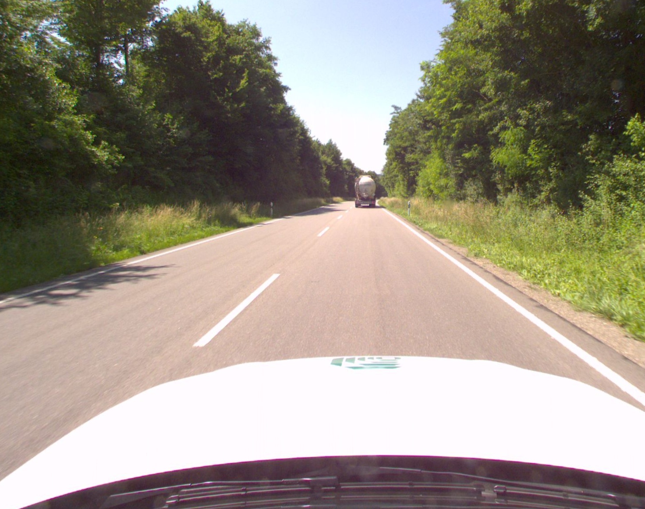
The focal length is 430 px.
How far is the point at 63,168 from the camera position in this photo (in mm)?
17578

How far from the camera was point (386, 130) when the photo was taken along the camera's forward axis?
62.3 metres

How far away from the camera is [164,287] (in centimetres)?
791

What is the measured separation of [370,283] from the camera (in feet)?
24.6

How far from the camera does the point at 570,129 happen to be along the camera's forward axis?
14282 mm

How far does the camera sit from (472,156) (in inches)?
982

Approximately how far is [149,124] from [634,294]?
23760 mm

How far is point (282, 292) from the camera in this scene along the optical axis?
7.01 meters

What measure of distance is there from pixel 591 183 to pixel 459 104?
14.0 meters

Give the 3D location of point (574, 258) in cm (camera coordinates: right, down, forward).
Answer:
(529, 8, 874)

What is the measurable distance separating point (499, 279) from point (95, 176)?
1818 centimetres

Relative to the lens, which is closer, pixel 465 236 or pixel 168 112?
pixel 465 236

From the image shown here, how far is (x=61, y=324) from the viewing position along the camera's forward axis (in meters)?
5.82

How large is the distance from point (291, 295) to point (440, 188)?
105 feet

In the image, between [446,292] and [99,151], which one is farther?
[99,151]

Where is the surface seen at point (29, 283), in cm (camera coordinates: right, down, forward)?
(-535, 47, 866)

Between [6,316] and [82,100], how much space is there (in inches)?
712

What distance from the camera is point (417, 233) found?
16.8 metres

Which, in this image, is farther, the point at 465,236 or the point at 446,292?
the point at 465,236

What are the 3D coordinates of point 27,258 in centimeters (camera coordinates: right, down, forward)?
(-655, 2, 1045)

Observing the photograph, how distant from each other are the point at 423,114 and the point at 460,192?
6112 mm

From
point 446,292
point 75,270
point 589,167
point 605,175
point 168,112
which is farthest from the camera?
point 168,112

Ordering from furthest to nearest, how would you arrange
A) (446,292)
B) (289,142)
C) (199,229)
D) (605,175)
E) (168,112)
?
(289,142) > (168,112) > (199,229) > (605,175) > (446,292)
